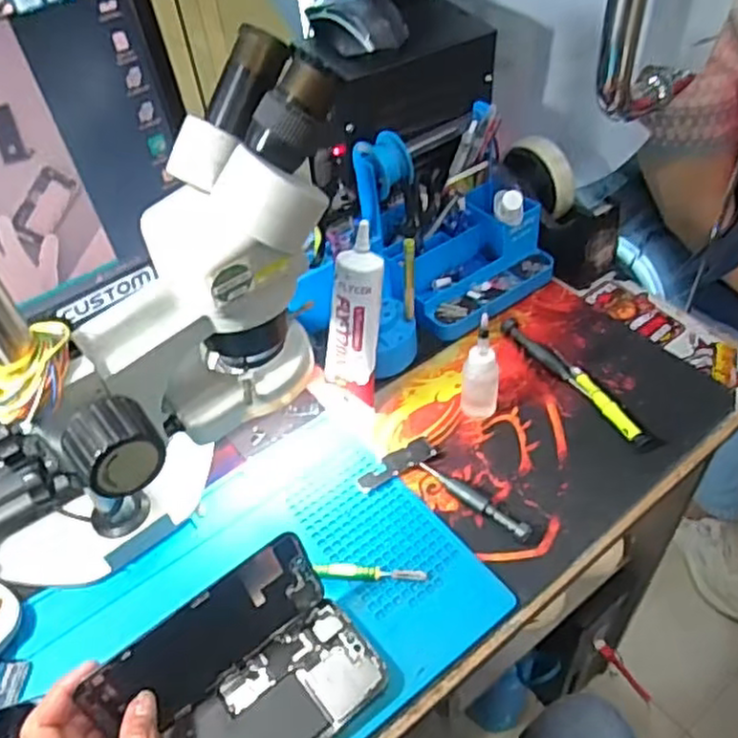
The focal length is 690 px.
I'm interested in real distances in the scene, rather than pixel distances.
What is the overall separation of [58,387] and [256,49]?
0.24m

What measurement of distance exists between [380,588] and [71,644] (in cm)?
22.6

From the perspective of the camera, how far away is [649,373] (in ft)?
2.03

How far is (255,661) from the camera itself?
18.45 inches

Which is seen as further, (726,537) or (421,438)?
(726,537)

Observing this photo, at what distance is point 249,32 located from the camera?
16.83 inches

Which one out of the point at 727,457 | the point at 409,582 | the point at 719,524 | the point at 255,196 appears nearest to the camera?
the point at 255,196

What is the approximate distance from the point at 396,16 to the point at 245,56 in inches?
9.38

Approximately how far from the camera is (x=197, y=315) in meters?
0.45

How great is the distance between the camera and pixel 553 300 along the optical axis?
69.2 centimetres

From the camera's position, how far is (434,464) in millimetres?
568

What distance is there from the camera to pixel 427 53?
632 mm

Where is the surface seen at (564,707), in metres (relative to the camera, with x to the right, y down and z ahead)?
(0.178, 0.308, 0.631)

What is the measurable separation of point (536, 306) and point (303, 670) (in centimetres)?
40.8

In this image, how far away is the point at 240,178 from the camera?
40.9 centimetres

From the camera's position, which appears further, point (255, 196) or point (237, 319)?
point (237, 319)

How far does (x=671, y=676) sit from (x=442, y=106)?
1.06 meters

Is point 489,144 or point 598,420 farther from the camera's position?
point 489,144

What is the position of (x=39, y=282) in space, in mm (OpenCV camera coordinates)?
(-247, -65, 520)

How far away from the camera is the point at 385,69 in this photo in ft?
1.99

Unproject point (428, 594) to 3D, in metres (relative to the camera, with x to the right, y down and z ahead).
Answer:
(0.043, 0.162, 0.500)

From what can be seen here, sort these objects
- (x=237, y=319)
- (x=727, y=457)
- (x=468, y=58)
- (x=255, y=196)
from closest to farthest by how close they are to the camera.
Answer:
(x=255, y=196)
(x=237, y=319)
(x=468, y=58)
(x=727, y=457)

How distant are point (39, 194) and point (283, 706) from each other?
38.7 cm
